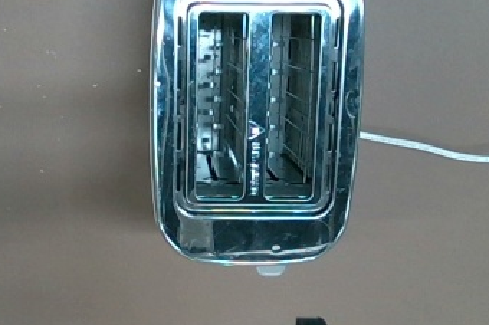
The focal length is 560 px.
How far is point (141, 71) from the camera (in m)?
0.580
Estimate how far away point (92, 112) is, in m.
0.587
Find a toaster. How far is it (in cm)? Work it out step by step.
Pixel: (259, 115)
Endpoints: (152, 93), (360, 103)
Apparent size = √((360 - 152)² + (103 - 93)²) = 208 px
Actual size ≈ 15.3 cm
Depth = focal length · actual size / apparent size = 560 · 15.3 / 208 = 41.2 cm
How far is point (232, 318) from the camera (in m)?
0.627
